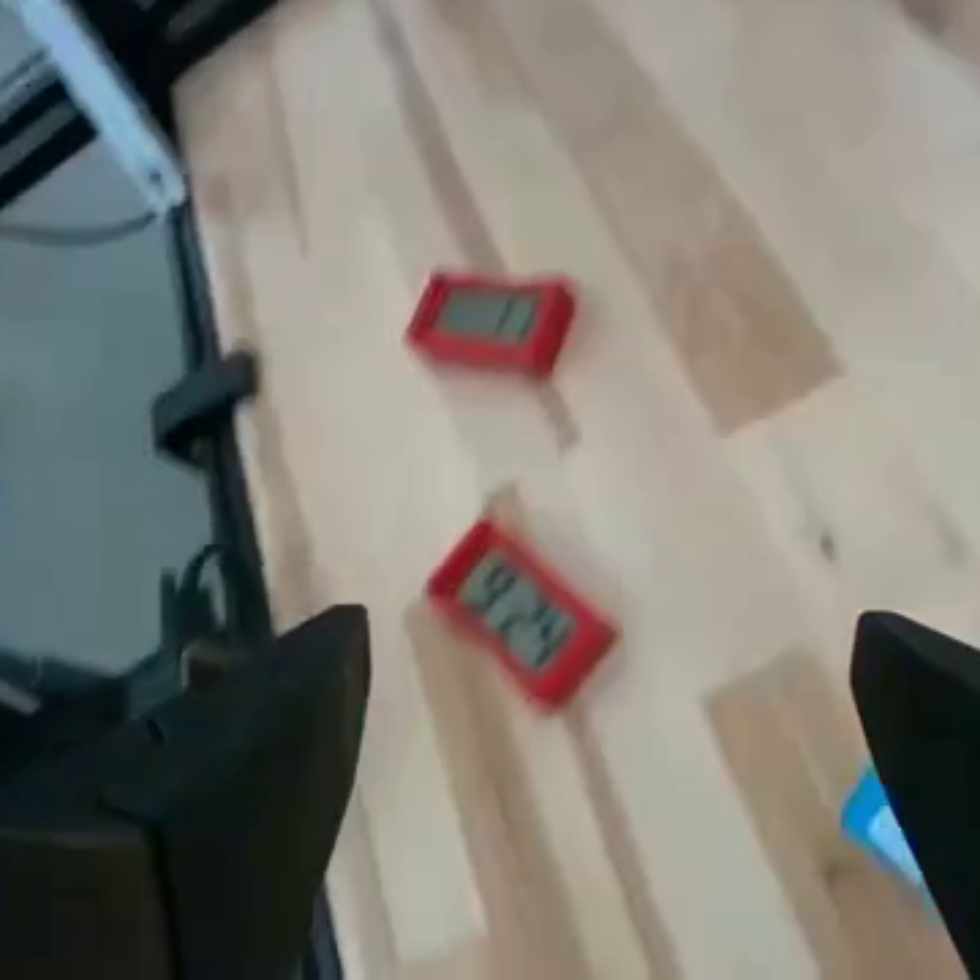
How far must the arm move sideways so the gripper is aligned with the red clock at (496,589)?
[A] 2 centimeters left [B] 2 centimeters right
Answer: A
Range to the red clock at (496,589)?
[A] 87 centimeters [B] 149 centimeters [C] 30 centimeters [D] 51 centimeters
Answer: C
